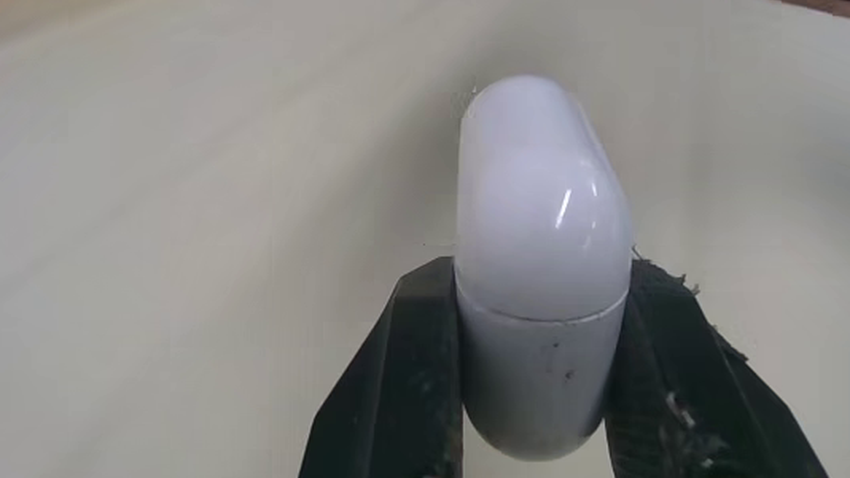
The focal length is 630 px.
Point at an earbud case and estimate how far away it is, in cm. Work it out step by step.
Pixel: (540, 238)
Edge pixels: (453, 264), (630, 272)
Size in pixels = √((630 - 453)² + (272 - 264)²) = 177 px
Physical size ≈ 2.0 cm
Depth = focal length × physical size / size in pixels = 630 × 2.0 / 177 = 7.1 cm
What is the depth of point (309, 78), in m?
0.36
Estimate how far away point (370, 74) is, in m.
0.37
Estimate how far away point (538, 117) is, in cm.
8.0
